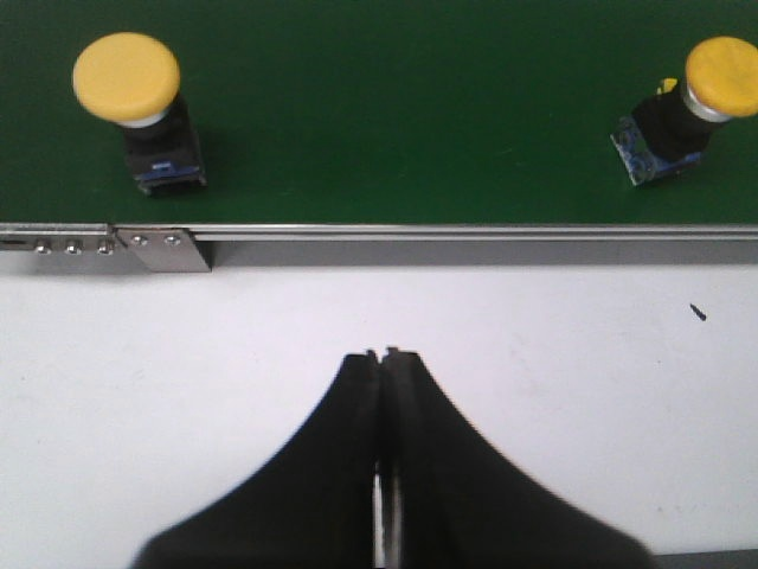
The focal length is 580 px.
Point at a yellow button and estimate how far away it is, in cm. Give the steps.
Pixel: (124, 71)
Endpoints: (126, 32), (126, 121)
Apparent size = 121 - 32 = 89 px
Actual size ~ 3.5 cm
Depth = focal length * actual size / apparent size = 580 * 3.5 / 89 = 22.8 cm
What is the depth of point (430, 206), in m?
0.294
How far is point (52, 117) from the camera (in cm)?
29.0
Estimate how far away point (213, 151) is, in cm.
29.3
